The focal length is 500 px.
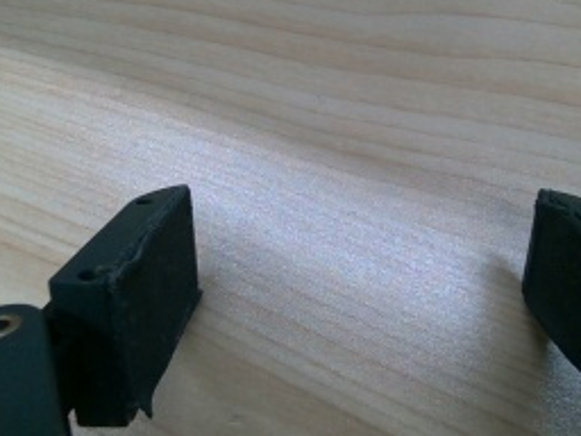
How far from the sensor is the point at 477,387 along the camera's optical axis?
9.5 cm

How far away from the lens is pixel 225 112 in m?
0.127

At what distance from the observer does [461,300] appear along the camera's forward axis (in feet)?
0.336

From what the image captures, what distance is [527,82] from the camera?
0.127m

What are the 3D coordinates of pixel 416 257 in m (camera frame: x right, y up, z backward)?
(0.028, -0.009, -0.107)

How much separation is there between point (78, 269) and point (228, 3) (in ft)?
0.347

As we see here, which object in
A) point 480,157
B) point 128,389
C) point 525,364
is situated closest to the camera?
point 128,389

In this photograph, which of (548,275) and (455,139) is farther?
(455,139)

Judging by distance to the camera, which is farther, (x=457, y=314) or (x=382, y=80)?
(x=382, y=80)

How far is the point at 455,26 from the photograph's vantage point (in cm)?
13.8

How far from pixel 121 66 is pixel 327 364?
0.096 m

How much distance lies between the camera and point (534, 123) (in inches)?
4.78

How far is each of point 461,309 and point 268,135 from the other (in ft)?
0.201

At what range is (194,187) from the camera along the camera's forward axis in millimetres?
118

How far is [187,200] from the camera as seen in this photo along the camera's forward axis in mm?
90

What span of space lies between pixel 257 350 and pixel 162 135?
0.194 ft

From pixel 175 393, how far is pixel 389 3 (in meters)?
0.119

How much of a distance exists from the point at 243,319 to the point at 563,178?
82 mm

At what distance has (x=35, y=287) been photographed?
0.109m

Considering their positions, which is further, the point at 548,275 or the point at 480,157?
the point at 480,157

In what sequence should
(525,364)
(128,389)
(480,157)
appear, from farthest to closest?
1. (480,157)
2. (525,364)
3. (128,389)

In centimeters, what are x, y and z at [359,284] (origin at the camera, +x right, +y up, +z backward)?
(1.5, -1.4, -10.5)

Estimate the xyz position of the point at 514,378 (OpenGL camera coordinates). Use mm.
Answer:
(44, -31, -95)
